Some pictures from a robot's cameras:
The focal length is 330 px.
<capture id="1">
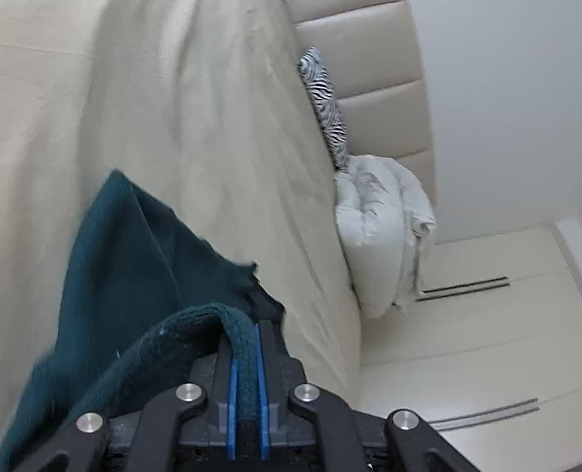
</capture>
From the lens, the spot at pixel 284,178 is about 0.63 m away.
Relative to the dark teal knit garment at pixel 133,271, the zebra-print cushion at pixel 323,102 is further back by 1.16 m.
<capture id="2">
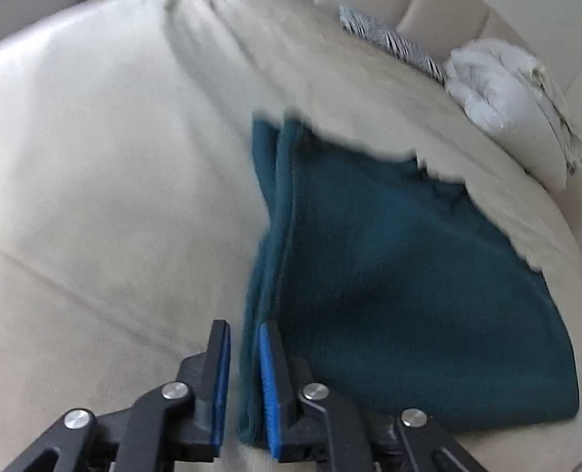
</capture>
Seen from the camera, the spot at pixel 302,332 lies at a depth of 0.16 m.
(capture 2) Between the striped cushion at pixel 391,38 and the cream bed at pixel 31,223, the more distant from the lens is the striped cushion.
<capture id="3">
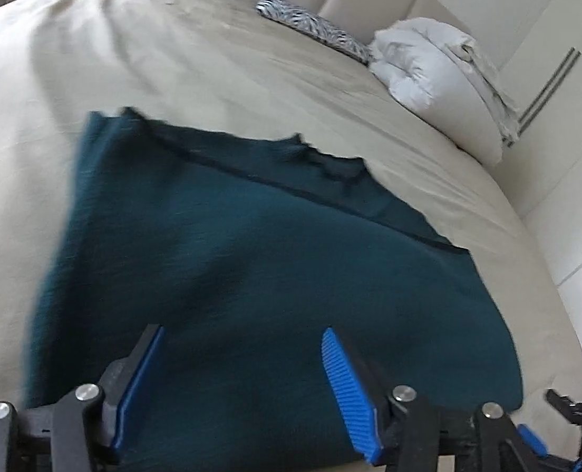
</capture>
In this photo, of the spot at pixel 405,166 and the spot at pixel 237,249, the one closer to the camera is the spot at pixel 237,249.
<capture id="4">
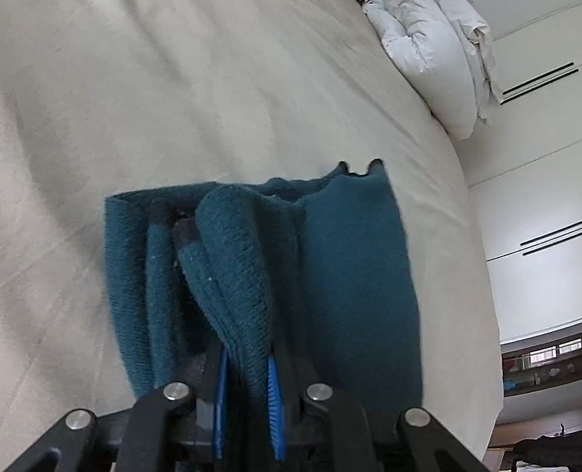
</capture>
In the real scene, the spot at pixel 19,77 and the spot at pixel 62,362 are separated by 0.14 m, point to point.
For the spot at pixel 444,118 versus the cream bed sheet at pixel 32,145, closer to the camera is the cream bed sheet at pixel 32,145.
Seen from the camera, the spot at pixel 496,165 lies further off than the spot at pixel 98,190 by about 1.62 m.
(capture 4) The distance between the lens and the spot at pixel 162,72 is 0.18 m.
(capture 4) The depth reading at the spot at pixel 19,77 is 0.10 m.
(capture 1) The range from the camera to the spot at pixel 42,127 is 0.13 m.
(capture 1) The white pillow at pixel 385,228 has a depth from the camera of 1.23 m.
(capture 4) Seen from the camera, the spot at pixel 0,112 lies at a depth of 0.09 m.
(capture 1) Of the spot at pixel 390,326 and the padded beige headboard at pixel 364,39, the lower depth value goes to the padded beige headboard at pixel 364,39.
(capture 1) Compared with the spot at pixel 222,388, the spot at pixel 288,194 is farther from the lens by 0.57 m.
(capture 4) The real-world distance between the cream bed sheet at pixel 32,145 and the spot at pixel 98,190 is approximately 0.04 m.
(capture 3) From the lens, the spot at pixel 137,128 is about 0.21 m away.
